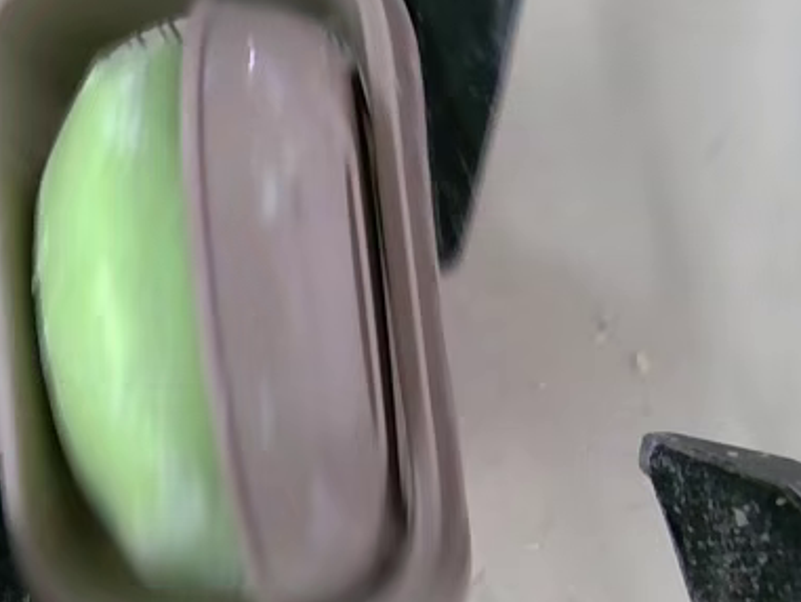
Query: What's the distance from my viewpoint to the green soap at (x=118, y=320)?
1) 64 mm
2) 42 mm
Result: 1) 64 mm
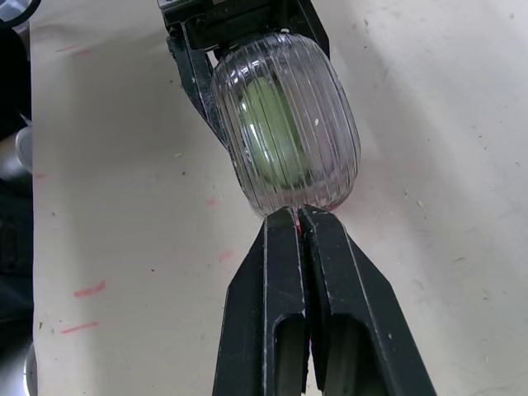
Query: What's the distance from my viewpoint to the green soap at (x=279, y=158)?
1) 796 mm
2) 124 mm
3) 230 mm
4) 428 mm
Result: 2) 124 mm
